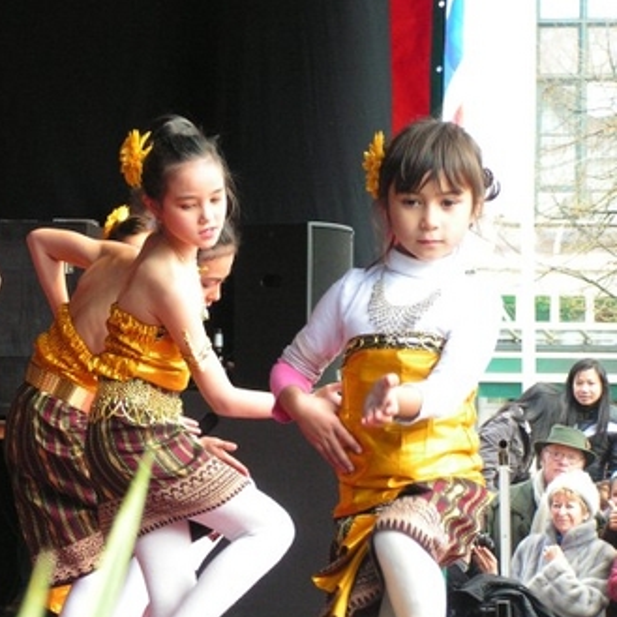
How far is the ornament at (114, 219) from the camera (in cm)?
645.0
